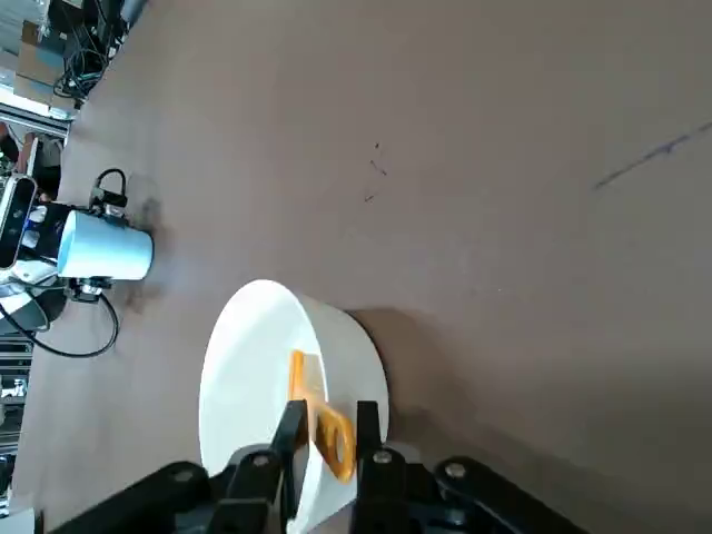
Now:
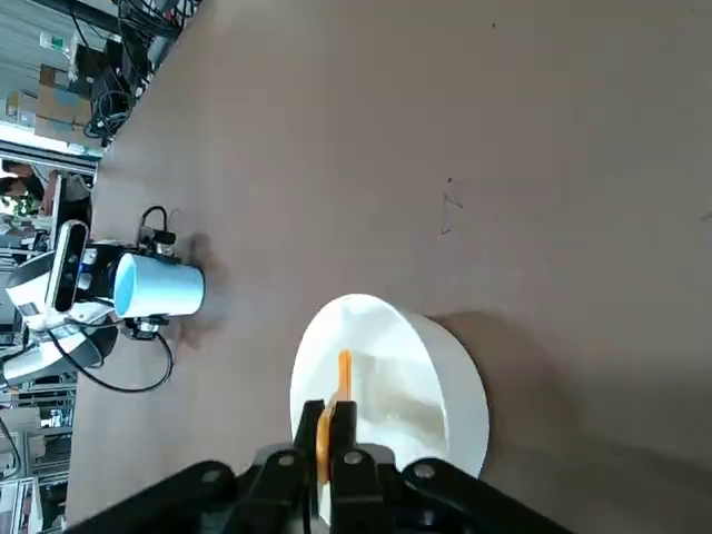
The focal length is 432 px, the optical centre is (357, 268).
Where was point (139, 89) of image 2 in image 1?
[112, 49]
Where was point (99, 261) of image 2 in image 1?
[49, 220]
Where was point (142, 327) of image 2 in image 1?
[84, 289]
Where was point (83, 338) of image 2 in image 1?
[29, 299]
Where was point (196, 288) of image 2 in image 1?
[143, 253]
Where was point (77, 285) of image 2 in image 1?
[21, 241]
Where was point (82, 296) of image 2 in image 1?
[28, 254]
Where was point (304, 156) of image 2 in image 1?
[251, 120]
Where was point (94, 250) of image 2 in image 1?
[43, 208]
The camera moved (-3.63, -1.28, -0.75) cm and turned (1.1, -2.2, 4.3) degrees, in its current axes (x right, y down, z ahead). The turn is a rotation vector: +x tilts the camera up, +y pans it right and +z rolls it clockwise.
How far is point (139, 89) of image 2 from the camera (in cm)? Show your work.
Same point in image 1: (112, 49)
Lens distortion: small
Corrected for the turn = (112, 49) rotated by (-1.1, 2.2, -4.3) degrees = (121, 82)
Shift in x = 121 - 139 = -18 px
Pixels from centre = 121 - 357 = -236 px
Depth = (focal length · move right - pixels from centre · move ahead) / shift = (432 · (-3.63) - (-236) · (-0.75)) / (-18) = (-1568.16 - 177) / (-18) = -1745.16 / (-18) = 97.0 cm
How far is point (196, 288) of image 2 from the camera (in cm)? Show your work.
Same point in image 1: (143, 253)
Lens distortion: small
Corrected for the turn = (143, 253) rotated by (-1.1, 2.2, -4.3) degrees = (163, 277)
Shift in x = 163 - 196 = -33 px
Pixels from centre = 163 - 357 = -194 px
Depth = (focal length · move right - pixels from centre · move ahead) / shift = (432 · (-3.63) - (-194) · (-0.75)) / (-33) = (-1568.16 - 145.5) / (-33) = -1713.66 / (-33) = 51.9 cm
